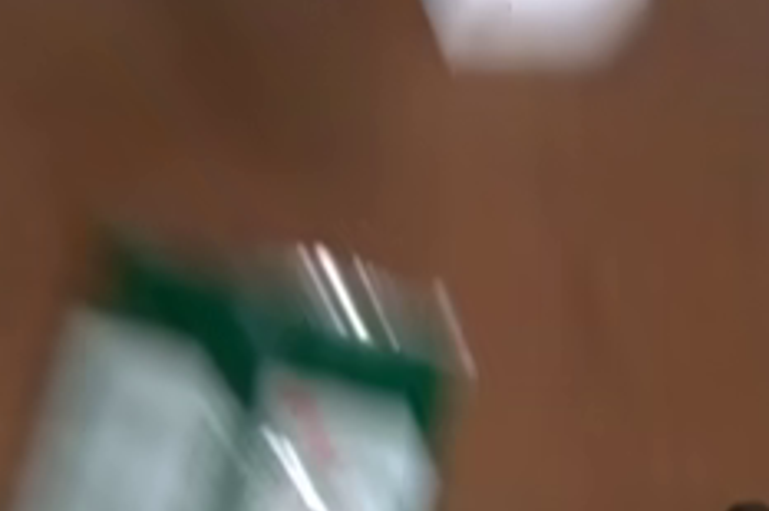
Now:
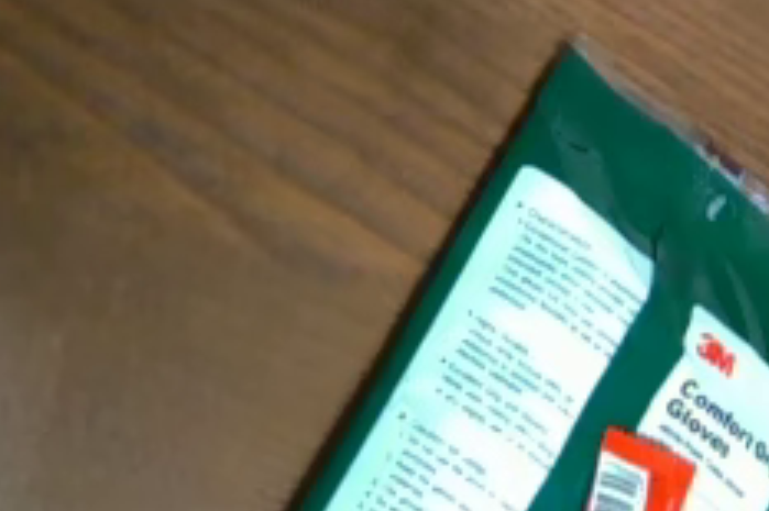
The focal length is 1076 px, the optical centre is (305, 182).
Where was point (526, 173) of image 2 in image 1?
[118, 365]
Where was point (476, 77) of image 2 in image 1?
[63, 307]
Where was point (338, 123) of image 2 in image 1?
out of view
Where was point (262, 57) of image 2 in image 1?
out of view
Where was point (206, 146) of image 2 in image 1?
out of view
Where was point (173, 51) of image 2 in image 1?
out of view
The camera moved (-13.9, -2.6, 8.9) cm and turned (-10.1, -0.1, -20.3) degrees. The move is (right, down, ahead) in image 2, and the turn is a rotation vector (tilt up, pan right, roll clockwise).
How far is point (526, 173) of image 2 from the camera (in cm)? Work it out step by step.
Same point in image 1: (118, 365)
Lens distortion: small
Corrected for the turn = (118, 365) rotated by (10.1, 0.1, 20.3) degrees = (103, 103)
Parallax in x = 103 - 526 = -423 px
Pixels from centre = 103 - 305 = -202 px
Depth = (focal length * move right - pixels from centre * move ahead) / parallax = (1076 * (-13.9) - (-202) * 8.9) / (-423) = (-14956.4 - (-1797.8)) / (-423) = -13158.6 / (-423) = 31.1 cm
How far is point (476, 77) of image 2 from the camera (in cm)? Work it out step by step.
Same point in image 1: (63, 307)
Lens distortion: small
Corrected for the turn = (63, 307) rotated by (10.1, 0.1, 20.3) degrees = (69, 29)
Parallax in x = 69 - 476 = -407 px
Pixels from centre = 69 - 305 = -236 px
Depth = (focal length * move right - pixels from centre * move ahead) / parallax = (1076 * (-13.9) - (-236) * 8.9) / (-407) = (-14956.4 - (-2100.4)) / (-407) = -12856 / (-407) = 31.6 cm
